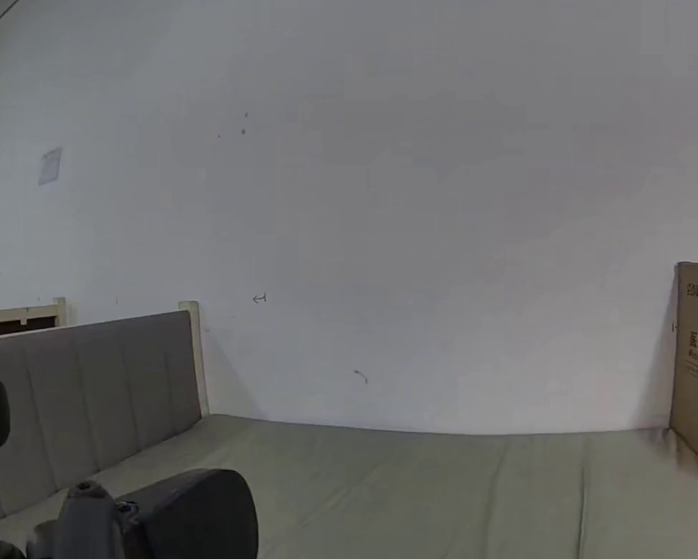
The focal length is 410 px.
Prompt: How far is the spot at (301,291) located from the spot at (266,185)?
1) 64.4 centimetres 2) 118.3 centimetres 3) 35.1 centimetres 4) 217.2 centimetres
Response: 3) 35.1 centimetres

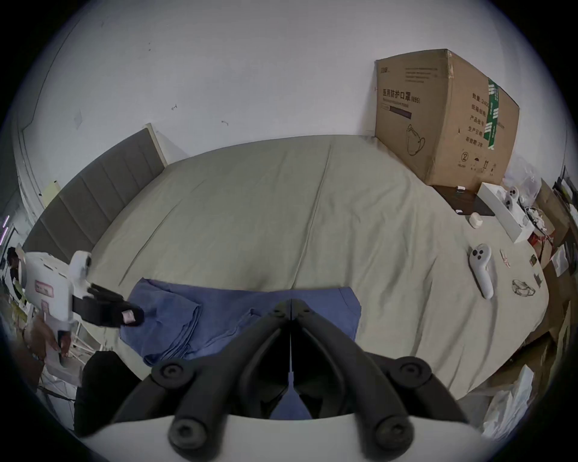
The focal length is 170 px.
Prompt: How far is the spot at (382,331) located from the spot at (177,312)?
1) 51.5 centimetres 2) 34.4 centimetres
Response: 2) 34.4 centimetres

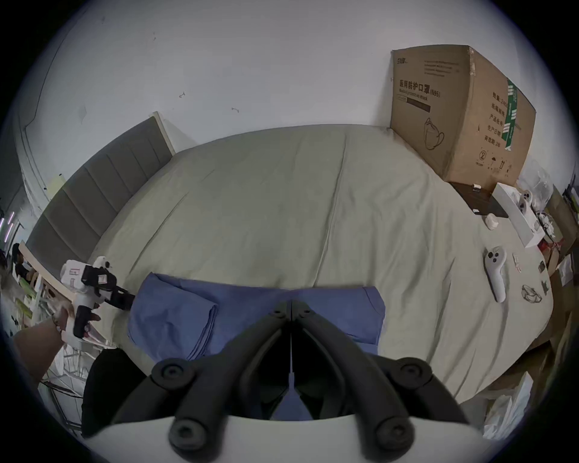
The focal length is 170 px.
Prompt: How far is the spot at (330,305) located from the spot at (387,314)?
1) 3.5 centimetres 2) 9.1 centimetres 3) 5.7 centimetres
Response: 2) 9.1 centimetres

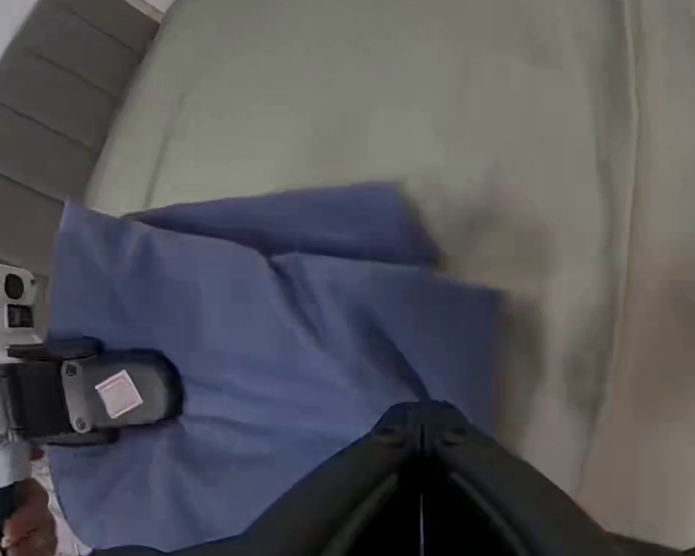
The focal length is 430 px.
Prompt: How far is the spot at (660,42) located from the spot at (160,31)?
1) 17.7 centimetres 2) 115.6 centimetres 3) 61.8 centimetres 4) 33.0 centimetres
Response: 2) 115.6 centimetres

